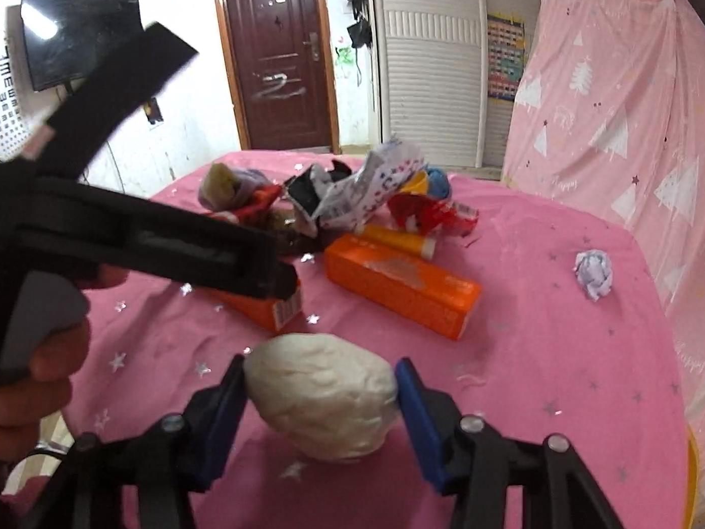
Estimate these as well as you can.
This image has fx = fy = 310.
Would the orange box at pixel [421, 292] be too wide for fingers opened to 2 in? Return JSON.
=> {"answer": false}
To get to the orange box at pixel [421, 292], what vertical direction in the photo does the white printed wrapper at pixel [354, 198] need to move in? Return JSON.
=> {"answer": "down"}
Toward the yellow tube at pixel [413, 244], how far does the white printed wrapper at pixel [354, 198] need to go in each camera direction: left/right, up/down, forward/back? (Unit: inches) Positive means right and down and forward. Return JSON.
=> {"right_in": 1.7, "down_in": 0.9, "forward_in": 1.0}
